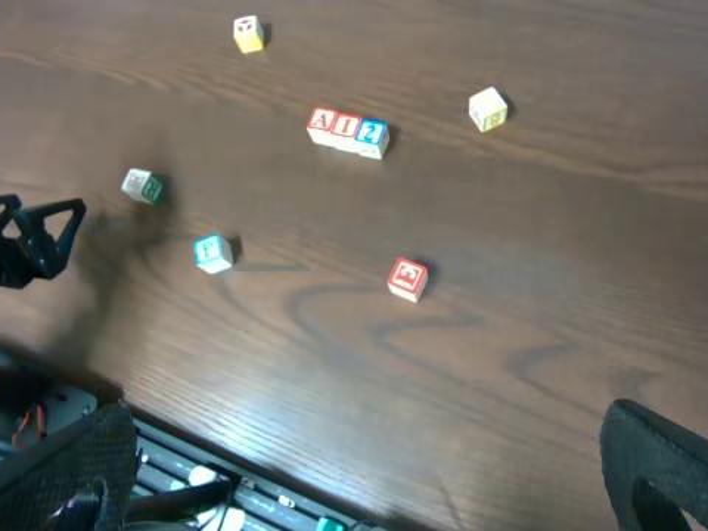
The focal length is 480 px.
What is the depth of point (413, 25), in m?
0.609
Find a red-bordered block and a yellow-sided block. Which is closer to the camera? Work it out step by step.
Red-bordered block: pixel (322, 123), depth: about 54.8 cm
Yellow-sided block: pixel (250, 31), depth: about 61.7 cm
Comparison: 54.8 < 61.7
Closer: red-bordered block
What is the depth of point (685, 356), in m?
0.425
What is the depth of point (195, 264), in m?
0.554
